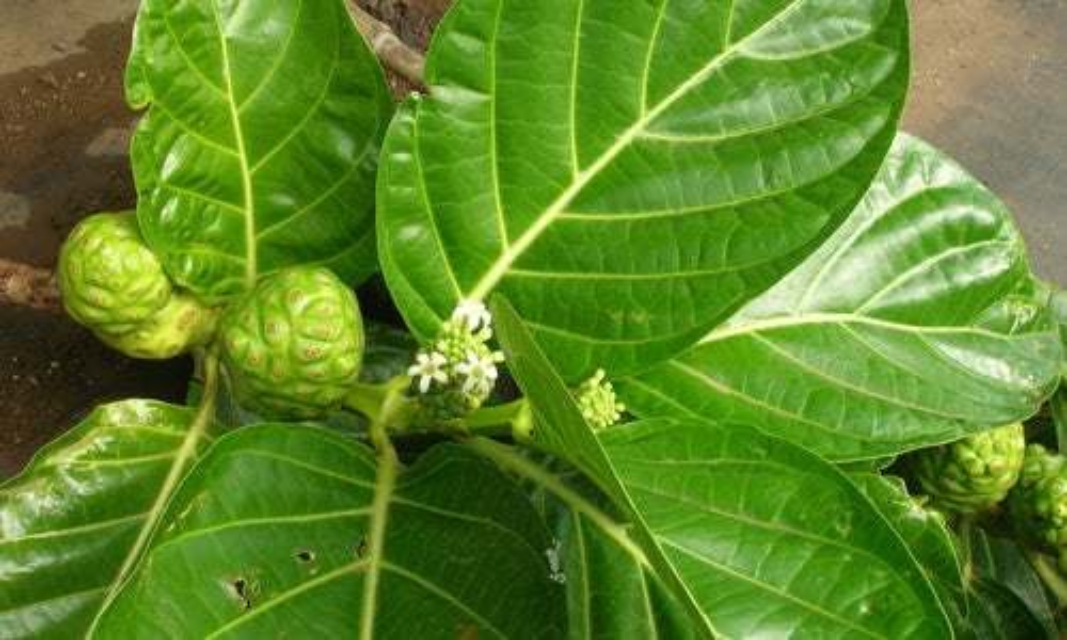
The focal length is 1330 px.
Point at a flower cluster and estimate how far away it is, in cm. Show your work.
Pixel: (457, 365)
Opposite edges: (438, 419), (481, 304)
Size in the image = √((481 - 438)² + (419 - 304)²) = 123 px
Real size ≈ 4.4 cm
Distance from the camera = focal length × real size / size in the image = 1330 × 4.4 / 123 = 47.6 cm
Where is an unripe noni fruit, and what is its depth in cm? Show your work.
Pixel: (129, 291)
Opposite edges: (69, 237), (190, 346)
Size in the image = √((190 - 69)² + (346 - 237)²) = 163 px
Real size ≈ 6.0 cm
Distance from the camera = focal length × real size / size in the image = 1330 × 6.0 / 163 = 49.0 cm
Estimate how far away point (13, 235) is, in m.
0.592
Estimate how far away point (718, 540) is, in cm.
45.9
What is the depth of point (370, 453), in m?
0.504
